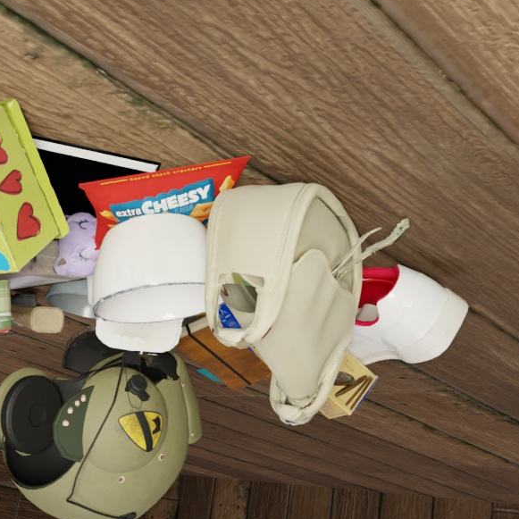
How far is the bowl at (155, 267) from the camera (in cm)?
67.7
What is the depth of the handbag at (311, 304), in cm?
66.3
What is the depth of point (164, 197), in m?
0.668
